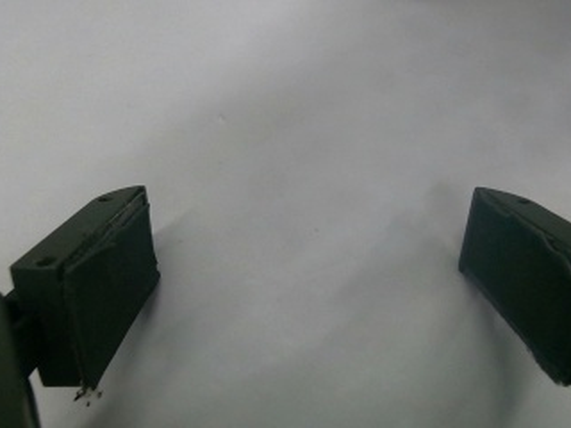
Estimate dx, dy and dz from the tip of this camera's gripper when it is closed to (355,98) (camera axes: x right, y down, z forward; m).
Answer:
(0.014, -0.040, 0.015)

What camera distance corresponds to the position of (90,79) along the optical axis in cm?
12.9

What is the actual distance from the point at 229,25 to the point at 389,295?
0.108 meters

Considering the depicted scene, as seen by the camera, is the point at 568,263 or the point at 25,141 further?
the point at 25,141

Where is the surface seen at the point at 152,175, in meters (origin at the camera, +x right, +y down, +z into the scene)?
(-0.039, -0.011, 0.114)

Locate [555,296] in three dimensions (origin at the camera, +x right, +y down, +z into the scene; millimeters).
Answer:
(47, 14, 67)

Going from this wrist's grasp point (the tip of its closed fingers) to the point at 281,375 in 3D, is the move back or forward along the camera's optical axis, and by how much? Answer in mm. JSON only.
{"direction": "back", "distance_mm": 20}

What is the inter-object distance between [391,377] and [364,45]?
0.354 ft

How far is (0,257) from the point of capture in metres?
0.103

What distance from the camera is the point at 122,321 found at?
0.252ft

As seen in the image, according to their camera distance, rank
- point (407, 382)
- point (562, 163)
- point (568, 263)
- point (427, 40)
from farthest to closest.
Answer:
1. point (427, 40)
2. point (562, 163)
3. point (407, 382)
4. point (568, 263)

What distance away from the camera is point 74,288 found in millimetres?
62

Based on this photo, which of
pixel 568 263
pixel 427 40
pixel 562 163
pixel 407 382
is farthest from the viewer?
pixel 427 40

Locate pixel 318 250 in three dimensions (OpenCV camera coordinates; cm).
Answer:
(0.9, 1.0, 10.5)

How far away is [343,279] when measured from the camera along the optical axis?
10.1cm

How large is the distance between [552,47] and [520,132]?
43 millimetres

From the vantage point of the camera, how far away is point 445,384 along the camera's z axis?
9.1 cm

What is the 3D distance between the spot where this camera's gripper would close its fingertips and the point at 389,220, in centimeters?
2.0

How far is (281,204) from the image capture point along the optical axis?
11.0 cm

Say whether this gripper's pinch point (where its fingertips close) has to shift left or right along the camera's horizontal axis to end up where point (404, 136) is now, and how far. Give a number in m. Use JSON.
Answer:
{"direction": "right", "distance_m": 0.027}

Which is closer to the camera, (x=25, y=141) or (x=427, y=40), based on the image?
(x=25, y=141)

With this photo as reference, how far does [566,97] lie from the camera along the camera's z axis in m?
0.128

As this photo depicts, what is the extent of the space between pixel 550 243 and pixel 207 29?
0.125 meters

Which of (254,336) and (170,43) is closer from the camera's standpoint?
(254,336)

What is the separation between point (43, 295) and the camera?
60 mm

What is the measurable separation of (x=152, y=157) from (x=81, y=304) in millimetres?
62
